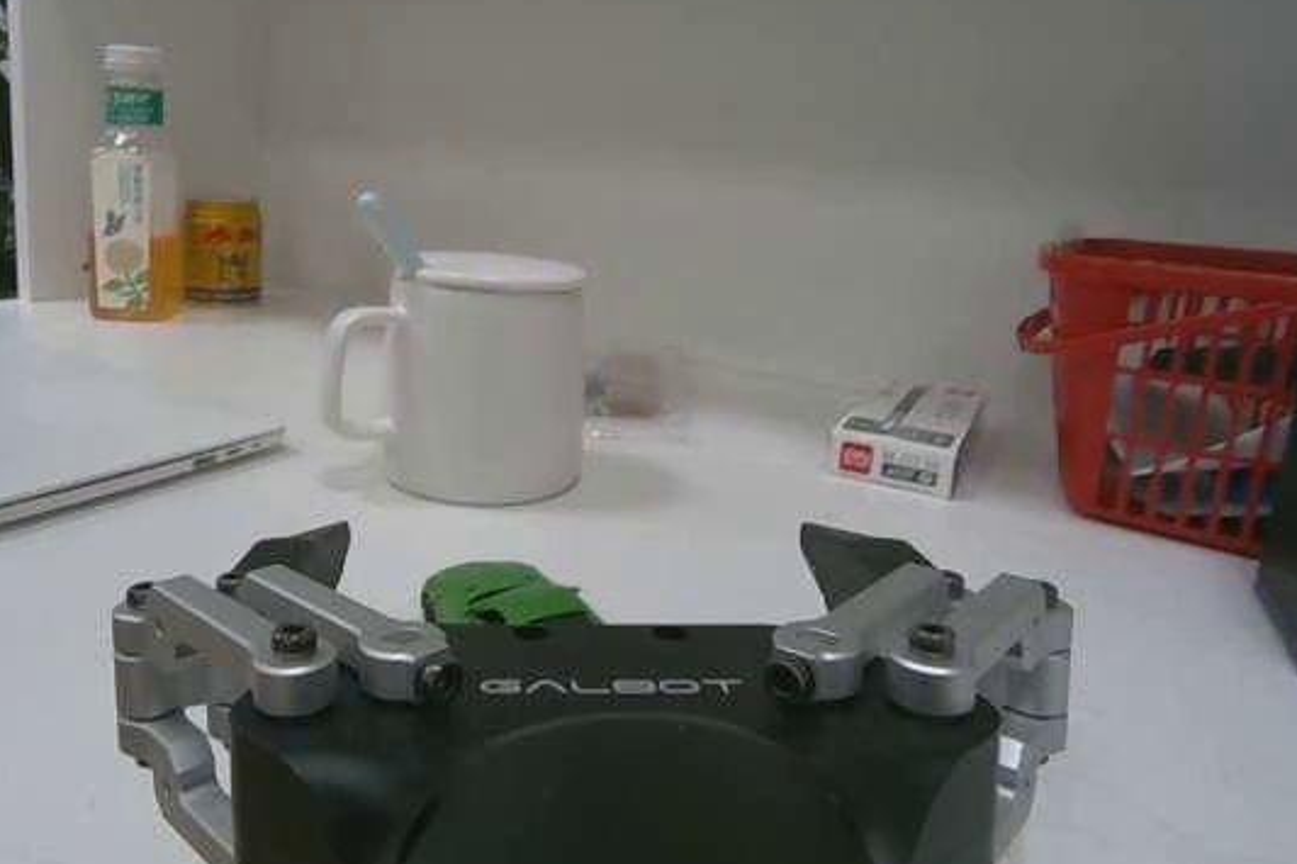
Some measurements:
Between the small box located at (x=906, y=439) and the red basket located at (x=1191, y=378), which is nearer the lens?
The red basket is closer to the camera.
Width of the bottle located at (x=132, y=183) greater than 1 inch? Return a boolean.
True
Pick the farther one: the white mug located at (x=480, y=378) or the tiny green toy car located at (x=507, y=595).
My answer is the white mug.
